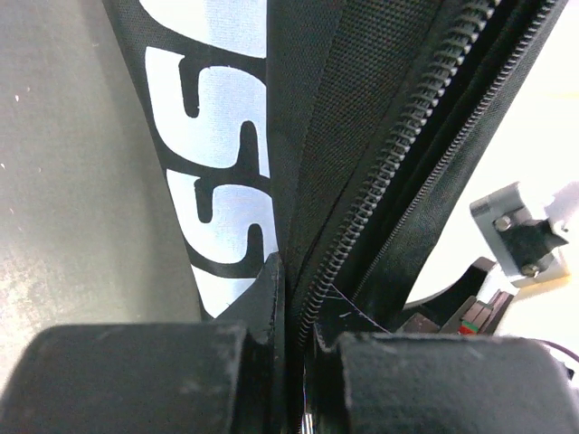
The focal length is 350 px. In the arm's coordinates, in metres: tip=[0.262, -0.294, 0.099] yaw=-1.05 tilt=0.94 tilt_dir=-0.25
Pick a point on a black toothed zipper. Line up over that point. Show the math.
Black toothed zipper: at (475, 17)
Where the gripper would land: (221, 233)
Error right in the picture: about -0.020 m (as if seen from straight overhead; perspective puts the point's pixel right of the landing spot)
Error up in the picture: about 0.075 m
Picture right, in the arm's axes = (cos(yaw), sin(yaw)) = (cos(-1.05), sin(-1.05)) = (0.498, -0.867)
Picture up, in the arm's axes = (-sin(yaw), cos(yaw)) = (0.867, 0.498)
Move = error right * picture right + error up * picture up = -0.020 * (0.498, -0.867) + 0.075 * (0.867, 0.498) = (0.055, 0.055) m
Goal = tip + move = (0.262, -0.294) + (0.055, 0.055) = (0.317, -0.239) m
Length of the move = sqrt(0.055^2 + 0.055^2) = 0.078 m
Lined up to begin with (within 0.02 m)? 0.078 >= 0.02, so no
